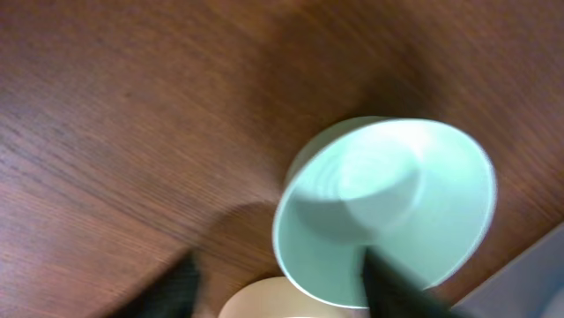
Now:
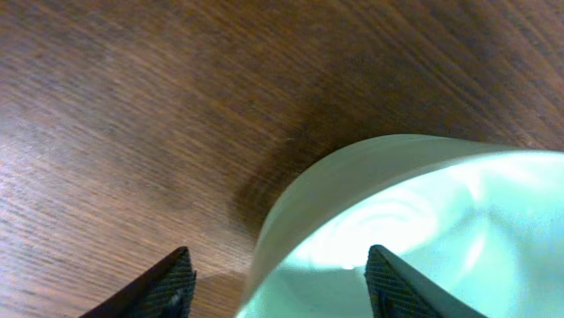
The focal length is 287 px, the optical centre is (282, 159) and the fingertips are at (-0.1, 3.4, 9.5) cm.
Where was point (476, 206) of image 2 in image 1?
[421, 165]
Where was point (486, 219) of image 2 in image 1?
[427, 173]
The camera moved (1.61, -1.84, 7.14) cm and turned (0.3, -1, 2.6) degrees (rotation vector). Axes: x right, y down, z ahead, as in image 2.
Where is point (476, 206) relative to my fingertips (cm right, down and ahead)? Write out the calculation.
Same point in image 1: (421, 165)
Lens distortion: small
With the camera's turn undone = (421, 165) rotated by (-0.3, 1, -2.6) degrees = (427, 160)
Disparity in x = 427 - 476 = -49 px
Pixels from centre = 427 - 282 = 145 px
Depth = (focal length * move right - pixels from centre * move ahead) / disparity = (287 * 1.61 - 145 * 7.14) / (-49) = (462.07 - 1035.3) / (-49) = -573.23 / (-49) = 11.7 cm
Right of the camera = (x - centre x) * depth / focal length = (476 - 282) * 11.7 / 287 = 7.9 cm
Down from the camera = (y - centre y) * depth / focal length = (206 - 159) * 11.7 / 287 = 1.9 cm
From the fingertips = (right, down, depth) - fingertips = (7.9, 1.9, 11.7) - (-0.1, 3.4, 9.5) = (8.0, -1.5, 2.2) cm
If I closed now, would that point be between the fingertips? no
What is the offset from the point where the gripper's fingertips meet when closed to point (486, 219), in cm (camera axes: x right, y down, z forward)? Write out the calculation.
Same point in image 1: (427, 173)
Lens distortion: small
With the camera's turn undone = (427, 173) rotated by (-0.3, 1, -2.6) degrees = (434, 168)
Disparity in x = 434 - 486 = -52 px
Pixels from centre = 434 - 282 = 152 px
Depth = (focal length * move right - pixels from centre * move ahead) / disparity = (287 * 1.61 - 152 * 7.14) / (-52) = (462.07 - 1085.28) / (-52) = -623.21 / (-52) = 12.0 cm
Right of the camera = (x - centre x) * depth / focal length = (486 - 282) * 12.0 / 287 = 8.5 cm
Down from the camera = (y - centre y) * depth / focal length = (219 - 159) * 12.0 / 287 = 2.5 cm
From the fingertips = (right, down, depth) - fingertips = (8.5, 2.5, 12.0) - (-0.1, 3.4, 9.5) = (8.6, -0.9, 2.5) cm
If I closed now, would that point be between the fingertips? no
